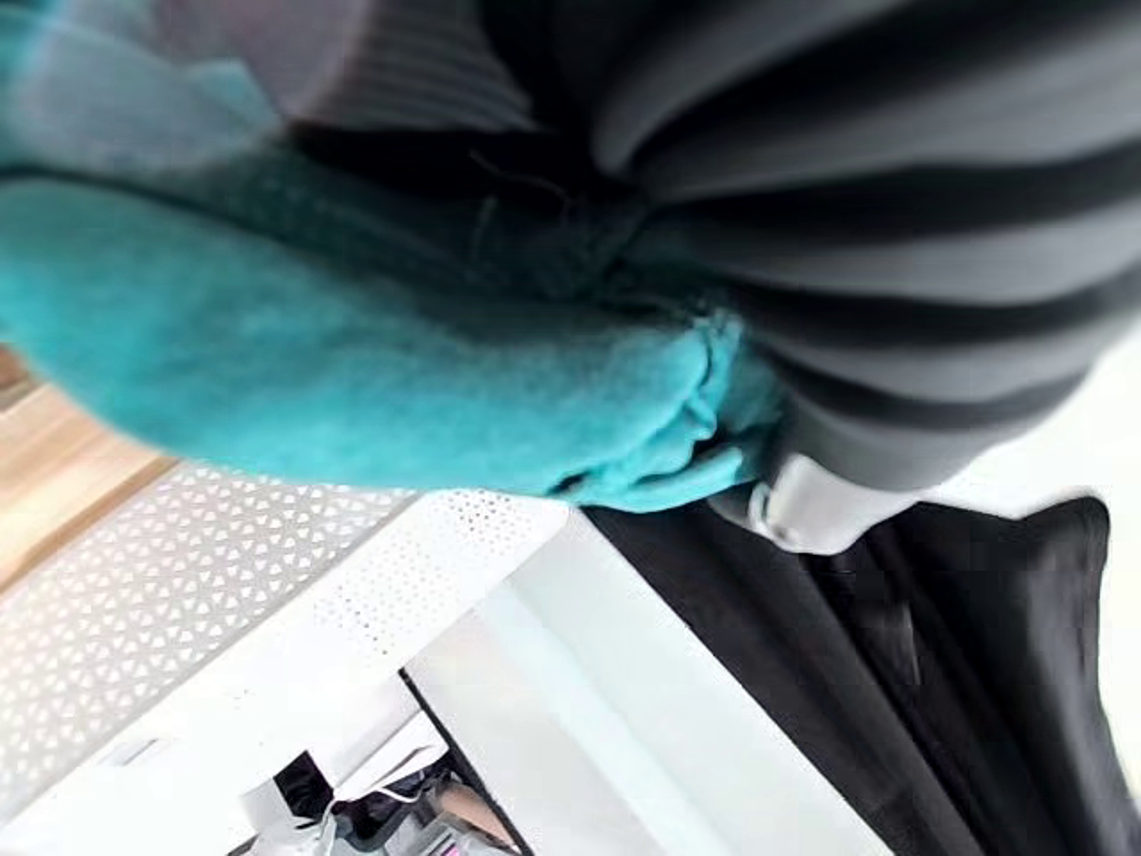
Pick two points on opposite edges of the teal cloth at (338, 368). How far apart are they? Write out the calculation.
Real span ≈ 4.1 cm
Endpoints: (302, 480), (395, 194)
Span in the image = sqrt((395 - 302)^2 + (480 - 194)^2) = 301 px
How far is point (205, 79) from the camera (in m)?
0.07
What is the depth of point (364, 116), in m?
0.07
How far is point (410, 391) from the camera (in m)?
0.07
